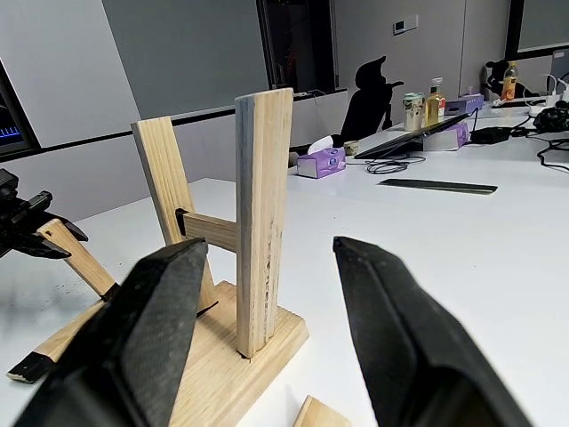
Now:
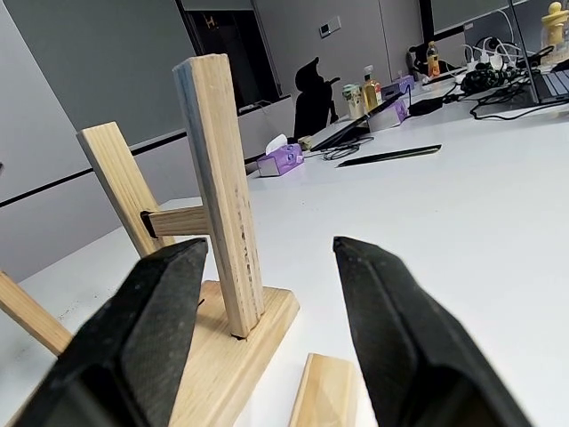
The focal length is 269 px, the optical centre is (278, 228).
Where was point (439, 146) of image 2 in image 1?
[494, 188]
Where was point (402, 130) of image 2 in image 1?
[458, 157]
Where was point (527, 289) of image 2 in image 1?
[550, 390]
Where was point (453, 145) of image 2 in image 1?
[510, 190]
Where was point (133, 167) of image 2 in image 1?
[178, 164]
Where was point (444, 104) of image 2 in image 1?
[510, 137]
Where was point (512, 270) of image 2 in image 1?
[540, 363]
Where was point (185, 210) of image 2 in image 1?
[218, 223]
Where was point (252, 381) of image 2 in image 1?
[247, 404]
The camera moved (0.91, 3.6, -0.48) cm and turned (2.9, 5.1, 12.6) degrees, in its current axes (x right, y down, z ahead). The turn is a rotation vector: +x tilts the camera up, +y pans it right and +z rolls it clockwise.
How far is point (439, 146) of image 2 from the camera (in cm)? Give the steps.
Same point in image 1: (494, 188)
Lens distortion: small
With the camera's turn undone = (494, 188) rotated by (-2.9, -5.1, -12.6) degrees = (444, 163)
Parallax in y = 163 - 146 = 17 px
Pixels from centre = 163 - 228 = -65 px
Depth = (focal length · move down - pixels from centre · move ahead) / parallax = (269 · 3.6 - (-65) · (-0.48)) / 17 = (968.4 - 31.2) / 17 = 937.2 / 17 = 55.1 cm
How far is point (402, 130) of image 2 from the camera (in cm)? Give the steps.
Same point in image 1: (458, 157)
Lens distortion: small
With the camera's turn undone = (458, 157) rotated by (-2.9, -5.1, -12.6) degrees = (406, 142)
Parallax in y = 142 - 130 = 12 px
Pixels from centre = 142 - 228 = -86 px
Depth = (focal length · move down - pixels from centre · move ahead) / parallax = (269 · 3.6 - (-86) · (-0.48)) / 12 = (968.4 - 41.28) / 12 = 927.12 / 12 = 77.3 cm
